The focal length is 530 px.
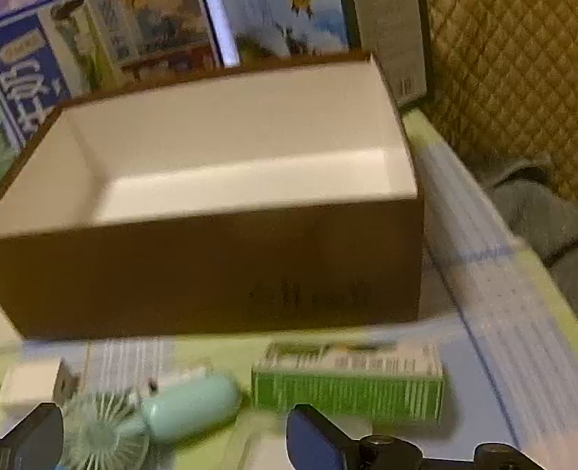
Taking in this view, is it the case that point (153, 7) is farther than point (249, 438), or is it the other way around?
point (153, 7)

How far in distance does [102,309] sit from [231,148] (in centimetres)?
25.3

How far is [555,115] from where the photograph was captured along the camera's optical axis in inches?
31.88

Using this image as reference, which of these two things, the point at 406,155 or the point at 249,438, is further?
the point at 406,155

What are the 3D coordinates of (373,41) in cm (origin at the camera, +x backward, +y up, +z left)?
(-54.9, 20.7, -9.7)

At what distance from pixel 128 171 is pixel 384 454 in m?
0.56

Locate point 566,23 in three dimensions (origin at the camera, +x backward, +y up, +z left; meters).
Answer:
(-0.728, 0.339, -0.458)

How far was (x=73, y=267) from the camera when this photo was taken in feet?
1.20

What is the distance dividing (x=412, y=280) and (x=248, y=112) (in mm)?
274

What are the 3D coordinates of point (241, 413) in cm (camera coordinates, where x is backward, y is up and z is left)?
(-35.1, -12.1, 3.0)

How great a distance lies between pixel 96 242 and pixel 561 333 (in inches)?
13.60

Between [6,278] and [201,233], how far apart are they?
17.0cm

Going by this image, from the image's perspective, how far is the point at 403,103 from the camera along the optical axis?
618mm

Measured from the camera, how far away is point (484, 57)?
29.68 inches

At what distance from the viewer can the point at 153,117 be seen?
0.55 meters

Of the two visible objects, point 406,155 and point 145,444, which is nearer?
point 145,444

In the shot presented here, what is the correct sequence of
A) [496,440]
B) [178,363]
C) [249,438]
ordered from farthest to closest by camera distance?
[178,363] → [249,438] → [496,440]

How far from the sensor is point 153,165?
1.948ft

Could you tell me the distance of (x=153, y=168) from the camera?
596 mm

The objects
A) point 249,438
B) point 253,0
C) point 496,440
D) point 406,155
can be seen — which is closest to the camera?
point 496,440

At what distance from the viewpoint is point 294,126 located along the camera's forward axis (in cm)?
55.9

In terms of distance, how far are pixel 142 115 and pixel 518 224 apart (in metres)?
0.52

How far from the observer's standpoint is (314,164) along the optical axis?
1.874ft
